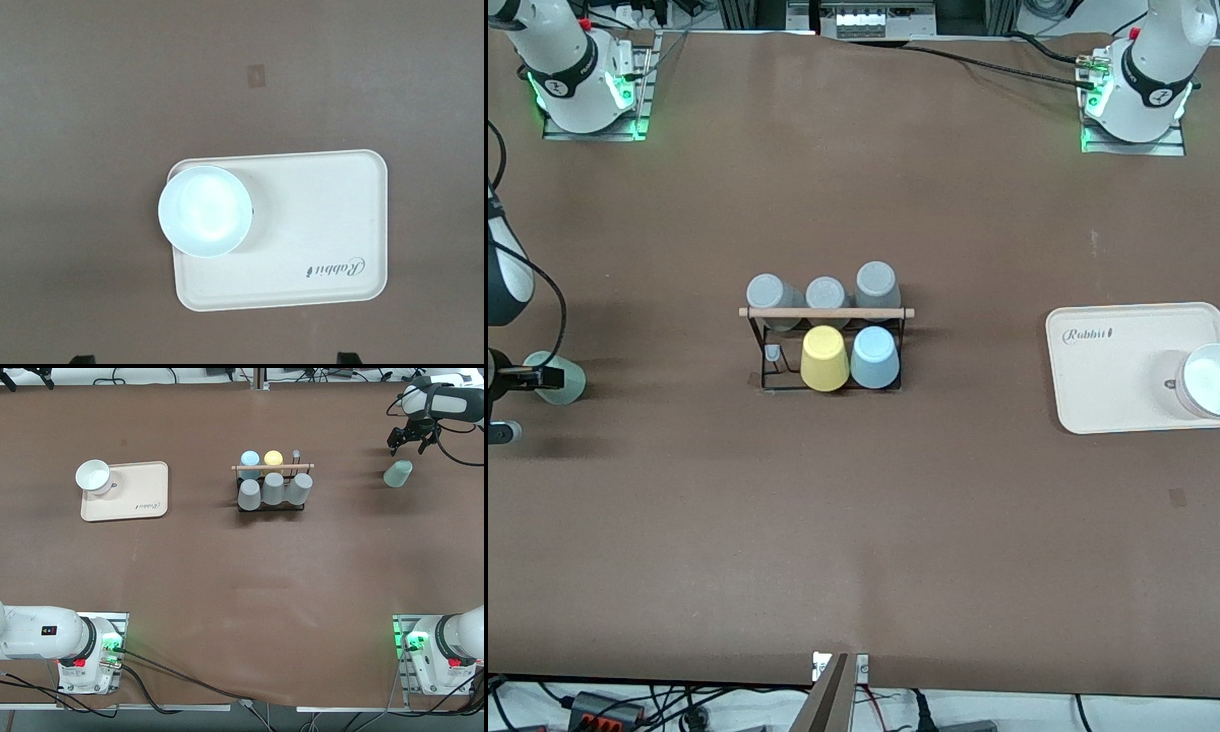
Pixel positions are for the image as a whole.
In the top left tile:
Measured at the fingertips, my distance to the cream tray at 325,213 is 43 centimetres.
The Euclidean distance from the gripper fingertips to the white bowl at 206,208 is 39 centimetres.
